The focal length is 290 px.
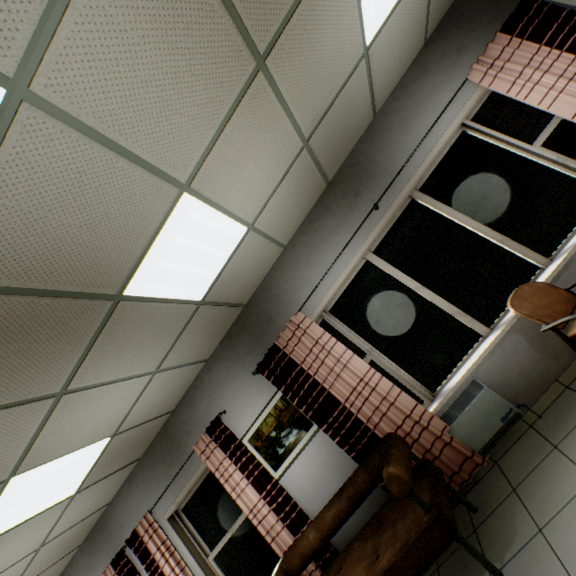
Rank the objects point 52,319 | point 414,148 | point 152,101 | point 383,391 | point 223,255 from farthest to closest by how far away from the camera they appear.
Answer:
point 414,148 > point 383,391 > point 223,255 > point 52,319 > point 152,101

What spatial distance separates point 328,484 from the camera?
349cm

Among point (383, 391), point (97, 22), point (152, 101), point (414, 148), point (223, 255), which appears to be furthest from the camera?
point (414, 148)

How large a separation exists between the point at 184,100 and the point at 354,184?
2.47 meters

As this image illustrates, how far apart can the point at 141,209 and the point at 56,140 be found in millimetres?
605

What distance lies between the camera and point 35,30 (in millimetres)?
1144

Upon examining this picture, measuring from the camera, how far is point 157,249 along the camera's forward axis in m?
2.27

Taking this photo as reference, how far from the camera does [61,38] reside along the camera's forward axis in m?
1.20

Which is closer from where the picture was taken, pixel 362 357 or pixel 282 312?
pixel 362 357

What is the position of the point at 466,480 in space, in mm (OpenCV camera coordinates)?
(1769, 1903, 2852)

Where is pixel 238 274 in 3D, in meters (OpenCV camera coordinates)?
(-0.60, -0.17, 3.43)

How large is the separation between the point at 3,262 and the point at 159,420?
3.45 metres

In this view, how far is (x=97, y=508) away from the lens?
4438 mm

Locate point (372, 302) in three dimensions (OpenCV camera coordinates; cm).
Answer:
(107, 19, 367)

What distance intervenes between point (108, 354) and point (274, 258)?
220cm

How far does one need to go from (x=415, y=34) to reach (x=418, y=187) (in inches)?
64.9

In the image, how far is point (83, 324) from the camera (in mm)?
2160

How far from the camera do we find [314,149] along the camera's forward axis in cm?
309

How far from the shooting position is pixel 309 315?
377 centimetres

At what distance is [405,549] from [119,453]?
11.8 feet

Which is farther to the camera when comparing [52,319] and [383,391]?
[383,391]

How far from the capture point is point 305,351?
11.8 feet

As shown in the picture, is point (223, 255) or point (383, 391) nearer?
point (223, 255)
